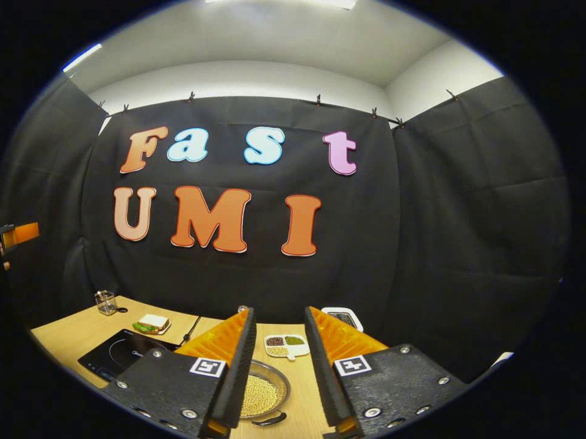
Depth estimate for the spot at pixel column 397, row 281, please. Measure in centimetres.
Roughly 91.0 centimetres from the viewpoint.
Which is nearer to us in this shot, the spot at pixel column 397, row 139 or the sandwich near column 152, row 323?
The sandwich near column 152, row 323, by the look of it.
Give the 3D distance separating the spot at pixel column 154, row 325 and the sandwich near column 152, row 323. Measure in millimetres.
The distance is about 20 millimetres.
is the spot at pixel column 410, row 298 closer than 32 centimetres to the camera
No
